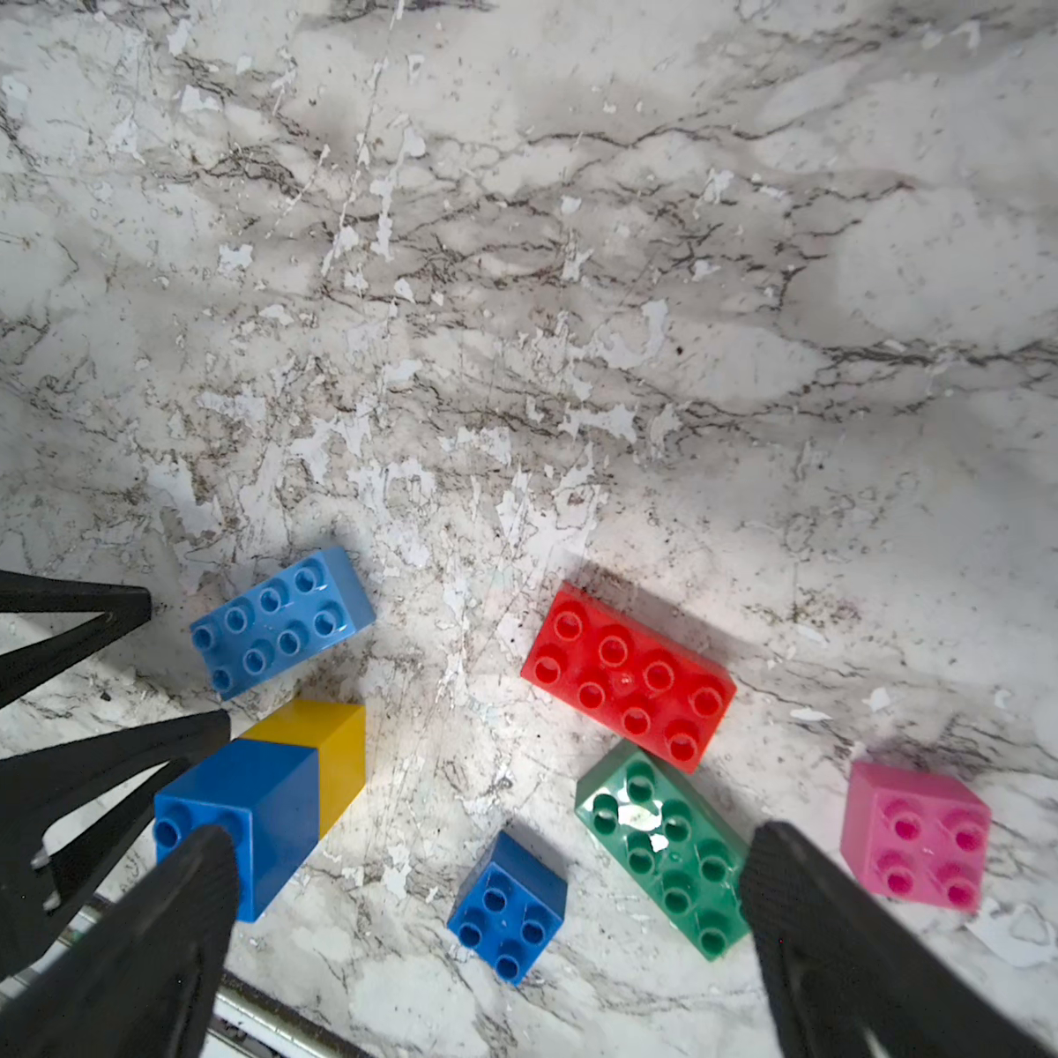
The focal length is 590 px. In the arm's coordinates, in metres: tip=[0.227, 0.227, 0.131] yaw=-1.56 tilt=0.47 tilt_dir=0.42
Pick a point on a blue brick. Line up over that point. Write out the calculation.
Blue brick: pixel (510, 912)
Spot straight below the gripper: (540, 676)
Gap right in the picture ≈ -0.011 m
Gap up in the picture ≈ -0.082 m
Picture right, in the arm's axes = (cos(yaw), sin(yaw)) = (cos(-1.56), sin(-1.56)) = (0.011, -1.000)
Picture up, in the arm's axes = (-sin(yaw), cos(yaw)) = (1.000, 0.011)
Move = gap right × picture right + gap up × picture up = -0.011 × (0.011, -1.000) + (-0.082) × (1.000, 0.011) = (-0.082, 0.010) m
Target = tip + move = (0.227, 0.227) + (-0.082, 0.010) = (0.145, 0.237) m
Distance to move = √((-0.082)² + 0.010²) = 0.083 m
Lined up to begin with (within 0.02 m)? 0.083 ≥ 0.02, so no
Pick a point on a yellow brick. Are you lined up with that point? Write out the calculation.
Yellow brick: pixel (322, 725)
Spot straight below the gripper: (540, 676)
Gap right in the picture ≈ -0.080 m
Gap up in the picture ≈ -0.023 m
Picture right, in the arm's axes = (cos(yaw), sin(yaw)) = (cos(-1.56), sin(-1.56)) = (0.011, -1.000)
Picture up, in the arm's axes = (-sin(yaw), cos(yaw)) = (1.000, 0.011)
Move = gap right × picture right + gap up × picture up = -0.080 × (0.011, -1.000) + (-0.023) × (1.000, 0.011) = (-0.024, 0.080) m
Target = tip + move = (0.227, 0.227) + (-0.024, 0.080) = (0.203, 0.307) m
Distance to move = √((-0.024)² + 0.080²) = 0.084 m
Lined up (within 0.02 m)? 0.084 ≥ 0.02, so no
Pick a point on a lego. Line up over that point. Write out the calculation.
Lego: pixel (604, 663)
Spot straight below the gripper: (540, 676)
Gap right in the picture ≈ 0.021 m
Gap up in the picture ≈ 0.006 m
Picture right, in the arm's axes = (cos(yaw), sin(yaw)) = (cos(-1.56), sin(-1.56)) = (0.011, -1.000)
Picture up, in the arm's axes = (-sin(yaw), cos(yaw)) = (1.000, 0.011)
Move = gap right × picture right + gap up × picture up = 0.021 × (0.011, -1.000) + 0.006 × (1.000, 0.011) = (0.006, -0.021) m
Target = tip + move = (0.227, 0.227) + (0.006, -0.021) = (0.233, 0.206) m
Distance to move = √(0.006² + (-0.021)²) = 0.022 m
Lined up to begin with (within 0.02 m)? 0.022 ≥ 0.02, so no
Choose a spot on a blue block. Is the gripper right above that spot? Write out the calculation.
Blue block: pixel (304, 611)
Spot straight below the gripper: (540, 676)
Gap right in the picture ≈ -0.088 m
Gap up in the picture ≈ 0.016 m
Picture right, in the arm's axes = (cos(yaw), sin(yaw)) = (cos(-1.56), sin(-1.56)) = (0.011, -1.000)
Picture up, in the arm's axes = (-sin(yaw), cos(yaw)) = (1.000, 0.011)
Move = gap right × picture right + gap up × picture up = -0.088 × (0.011, -1.000) + 0.016 × (1.000, 0.011) = (0.015, 0.088) m
Target = tip + move = (0.227, 0.227) + (0.015, 0.088) = (0.242, 0.315) m
Distance to move = √(0.015² + 0.088²) = 0.089 m
Lined up (within 0.02 m)? 0.089 ≥ 0.02, so no
